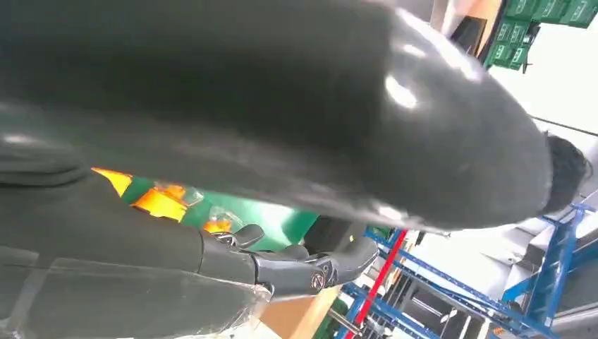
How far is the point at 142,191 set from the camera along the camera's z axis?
13.79 inches

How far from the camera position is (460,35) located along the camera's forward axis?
1.313 meters

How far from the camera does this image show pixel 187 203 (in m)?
0.367

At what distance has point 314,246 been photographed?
34.02 inches

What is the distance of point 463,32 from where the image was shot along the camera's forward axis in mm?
1320
